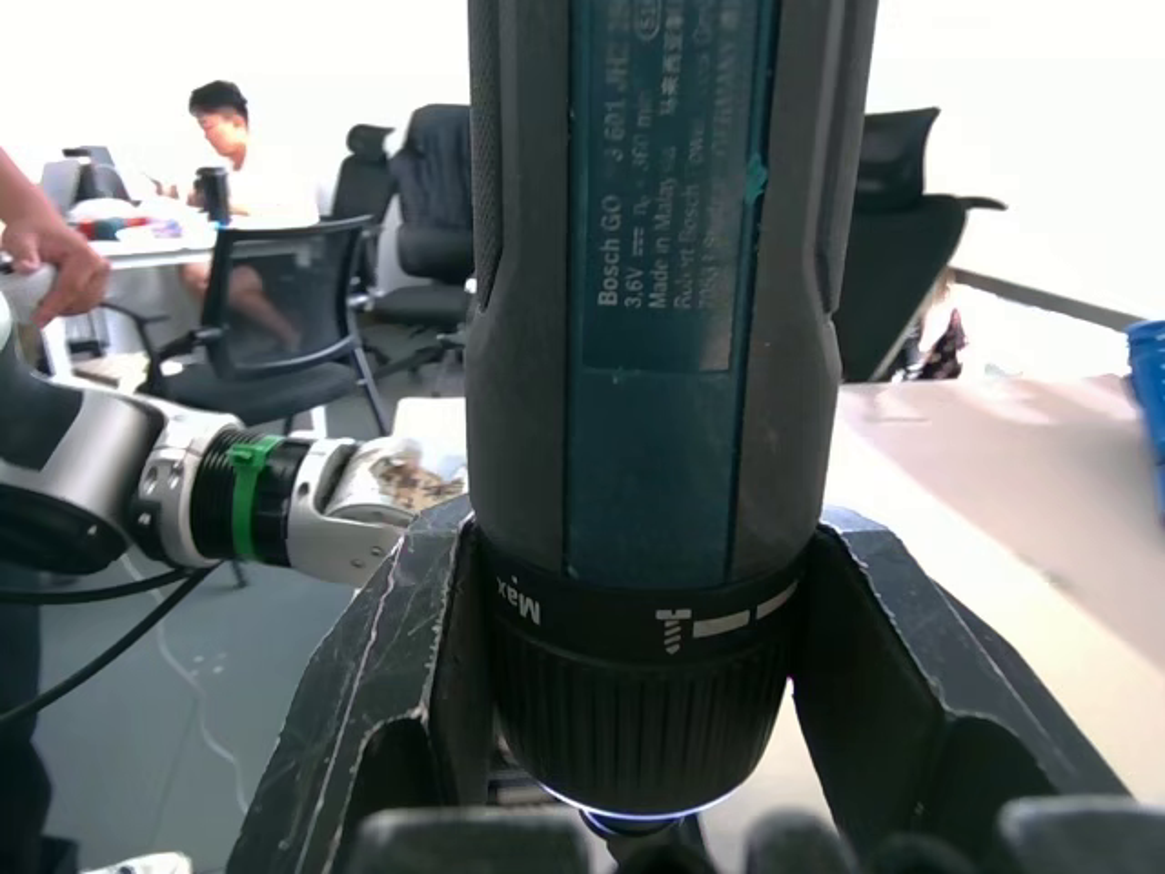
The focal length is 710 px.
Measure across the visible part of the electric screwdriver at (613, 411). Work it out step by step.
Real size ≈ 3.5 cm
Opposite edges: (468, 410), (832, 414)
Apparent size = √((832 − 468)² + (414 − 410)²) = 364 px
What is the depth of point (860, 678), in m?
0.07
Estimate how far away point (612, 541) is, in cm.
6.6
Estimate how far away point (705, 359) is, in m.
0.06
